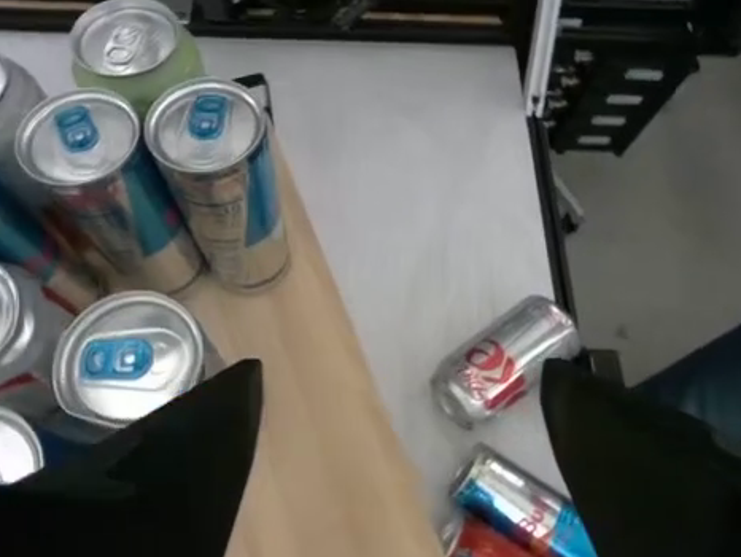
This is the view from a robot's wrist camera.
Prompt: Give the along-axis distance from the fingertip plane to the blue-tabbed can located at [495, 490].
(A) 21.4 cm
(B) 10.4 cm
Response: A

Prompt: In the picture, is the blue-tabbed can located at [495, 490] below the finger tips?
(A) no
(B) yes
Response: B

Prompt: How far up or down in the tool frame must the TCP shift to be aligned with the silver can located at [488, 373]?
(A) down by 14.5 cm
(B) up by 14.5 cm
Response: A

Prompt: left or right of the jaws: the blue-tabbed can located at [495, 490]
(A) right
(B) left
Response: A

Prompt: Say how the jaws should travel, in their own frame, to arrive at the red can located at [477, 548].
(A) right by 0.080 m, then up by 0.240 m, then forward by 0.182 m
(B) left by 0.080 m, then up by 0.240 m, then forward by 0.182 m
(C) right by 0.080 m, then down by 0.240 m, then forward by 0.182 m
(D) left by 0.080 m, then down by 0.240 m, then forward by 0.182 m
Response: C

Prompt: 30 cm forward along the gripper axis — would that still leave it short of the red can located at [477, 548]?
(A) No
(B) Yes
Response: A

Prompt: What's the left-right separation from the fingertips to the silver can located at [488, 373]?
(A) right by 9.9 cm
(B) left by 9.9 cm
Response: A

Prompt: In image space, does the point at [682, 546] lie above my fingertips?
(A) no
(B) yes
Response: A

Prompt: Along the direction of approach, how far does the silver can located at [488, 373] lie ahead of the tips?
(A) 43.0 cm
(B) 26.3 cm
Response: B

